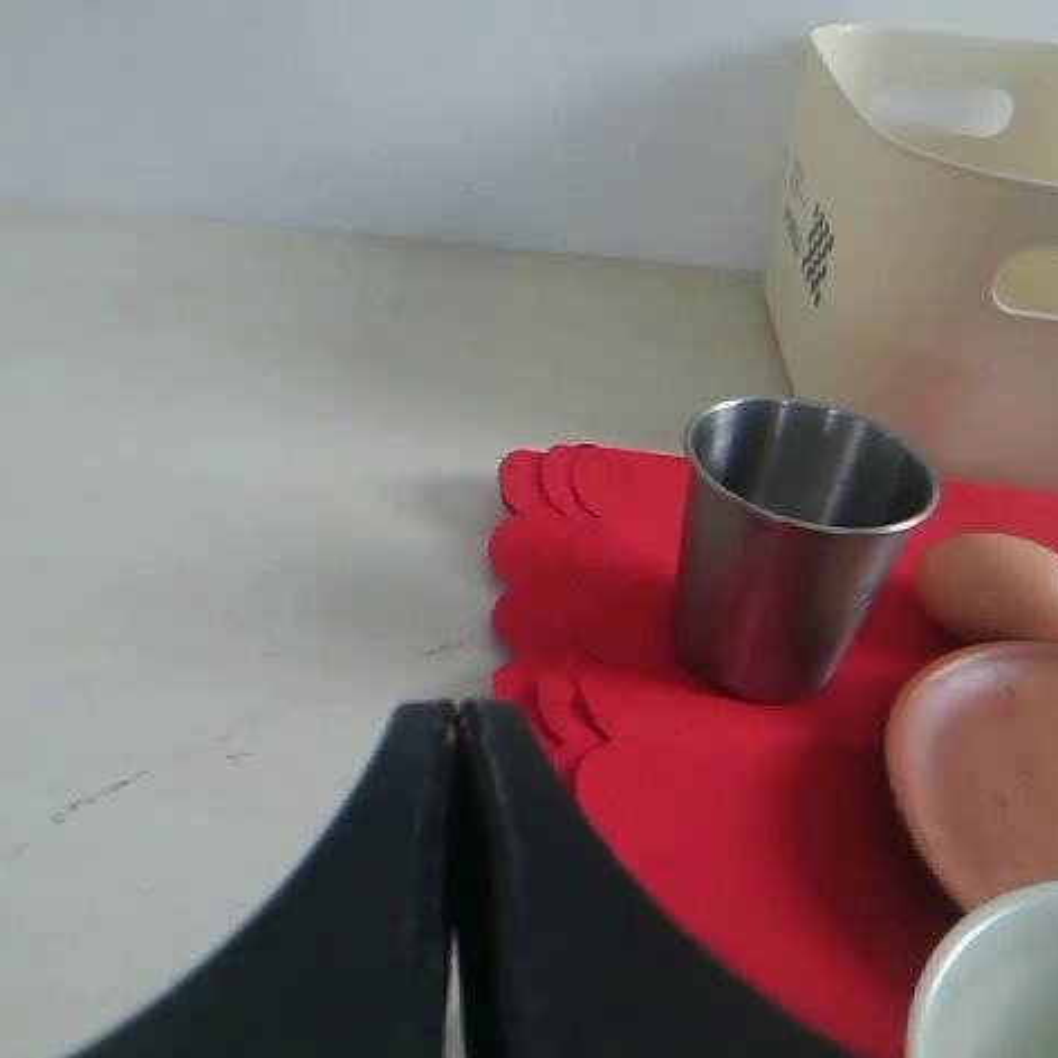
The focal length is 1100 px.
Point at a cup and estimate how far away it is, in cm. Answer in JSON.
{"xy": [776, 577], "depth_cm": 33.0}
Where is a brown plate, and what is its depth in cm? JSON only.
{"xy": [1029, 749], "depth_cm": 34.9}
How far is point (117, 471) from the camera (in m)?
0.46
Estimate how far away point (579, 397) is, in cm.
53.4
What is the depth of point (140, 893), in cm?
29.8
